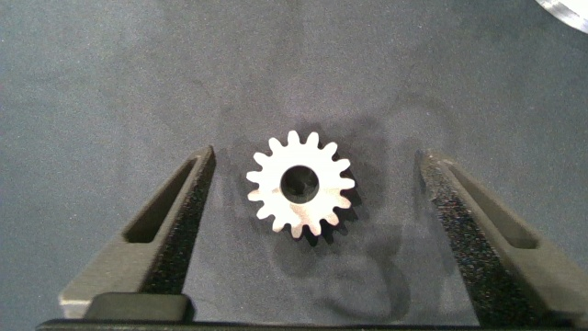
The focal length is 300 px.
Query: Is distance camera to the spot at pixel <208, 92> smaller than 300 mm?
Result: Yes
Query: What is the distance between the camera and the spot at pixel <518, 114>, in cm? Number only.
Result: 13.5
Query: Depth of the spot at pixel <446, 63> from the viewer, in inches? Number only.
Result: 5.3
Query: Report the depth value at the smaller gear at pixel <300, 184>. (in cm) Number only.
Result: 13.8
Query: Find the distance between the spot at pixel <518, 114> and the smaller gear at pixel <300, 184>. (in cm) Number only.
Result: 10.4
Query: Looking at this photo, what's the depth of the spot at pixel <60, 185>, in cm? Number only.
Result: 14.6
